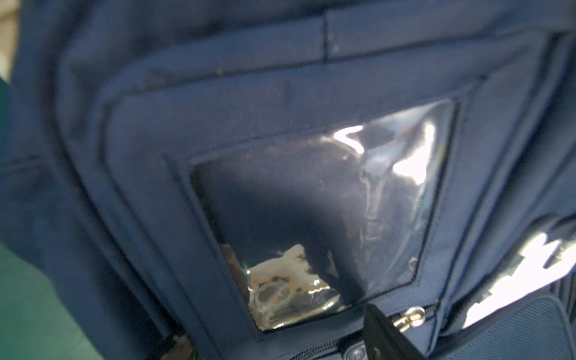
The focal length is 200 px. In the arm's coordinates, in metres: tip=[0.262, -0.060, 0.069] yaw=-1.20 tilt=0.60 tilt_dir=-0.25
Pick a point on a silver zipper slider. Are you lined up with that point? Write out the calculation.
Silver zipper slider: pixel (412, 319)
Spot straight below the gripper: (285, 299)
Offset right in the image ≈ 0.077 m
Offset up in the image ≈ -0.022 m
Image right, in the arm's axes = (cos(yaw), sin(yaw)) = (cos(-1.20), sin(-1.20)) = (0.362, -0.932)
Image up, in the arm's axes = (-sin(yaw), cos(yaw)) = (0.932, 0.362)
Move = offset right · image right + offset up · image up = 0.077 · (0.362, -0.932) + (-0.022) · (0.932, 0.362) = (0.007, -0.080) m
New position = tip + move = (0.262, -0.060) + (0.007, -0.080) = (0.269, -0.140) m
Distance to move = √(0.007² + (-0.080)²) = 0.080 m
Lined up (within 0.02 m)? 0.080 ≥ 0.02, so no
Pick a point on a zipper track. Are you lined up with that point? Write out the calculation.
Zipper track: pixel (325, 348)
Spot straight below the gripper: (285, 299)
Offset right in the image ≈ 0.027 m
Offset up in the image ≈ -0.034 m
Image right, in the arm's axes = (cos(yaw), sin(yaw)) = (cos(-1.20), sin(-1.20)) = (0.362, -0.932)
Image up, in the arm's axes = (-sin(yaw), cos(yaw)) = (0.932, 0.362)
Move = offset right · image right + offset up · image up = 0.027 · (0.362, -0.932) + (-0.034) · (0.932, 0.362) = (-0.022, -0.037) m
New position = tip + move = (0.262, -0.060) + (-0.022, -0.037) = (0.240, -0.097) m
Distance to move = √((-0.022)² + (-0.037)²) = 0.043 m
Lined up (within 0.02 m)? 0.043 ≥ 0.02, so no
